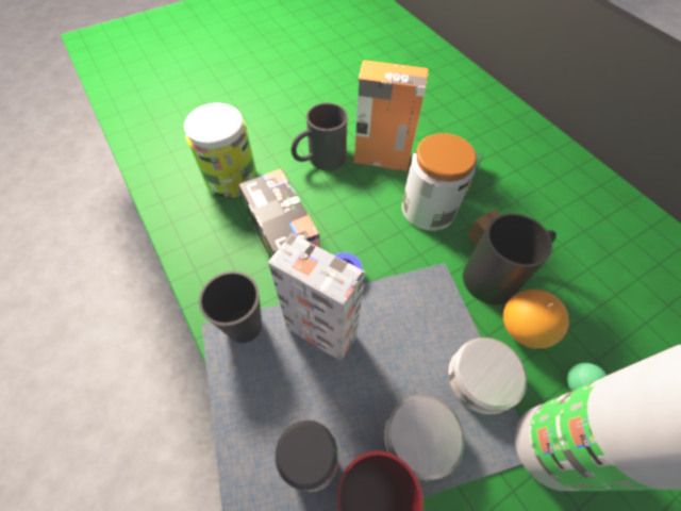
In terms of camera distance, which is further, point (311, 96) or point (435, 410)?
point (311, 96)

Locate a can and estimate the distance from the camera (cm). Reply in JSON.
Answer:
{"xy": [425, 437], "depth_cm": 42.8}

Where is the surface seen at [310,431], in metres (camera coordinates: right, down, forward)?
(-0.026, 0.150, 0.338)

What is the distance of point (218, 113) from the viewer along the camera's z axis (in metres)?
0.57

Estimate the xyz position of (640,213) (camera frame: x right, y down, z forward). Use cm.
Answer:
(48.2, -6.8, 63.7)

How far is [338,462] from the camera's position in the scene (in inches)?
17.52

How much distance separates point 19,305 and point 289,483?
54.40 inches

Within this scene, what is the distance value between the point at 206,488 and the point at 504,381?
0.90m

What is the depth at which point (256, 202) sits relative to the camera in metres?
0.54

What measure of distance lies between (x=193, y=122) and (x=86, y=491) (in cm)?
101.6

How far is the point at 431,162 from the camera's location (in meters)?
0.52

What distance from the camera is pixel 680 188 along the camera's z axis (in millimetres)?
621

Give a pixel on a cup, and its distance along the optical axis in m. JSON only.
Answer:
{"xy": [232, 306], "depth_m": 0.518}

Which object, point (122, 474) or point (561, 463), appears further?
point (122, 474)

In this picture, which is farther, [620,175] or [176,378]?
[176,378]

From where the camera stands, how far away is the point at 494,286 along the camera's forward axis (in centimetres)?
51.2

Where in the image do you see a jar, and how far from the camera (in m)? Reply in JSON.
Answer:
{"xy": [220, 148], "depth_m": 0.553}

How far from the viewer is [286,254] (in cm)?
38.1

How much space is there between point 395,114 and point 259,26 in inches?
20.50

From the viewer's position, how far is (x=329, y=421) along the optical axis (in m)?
0.47
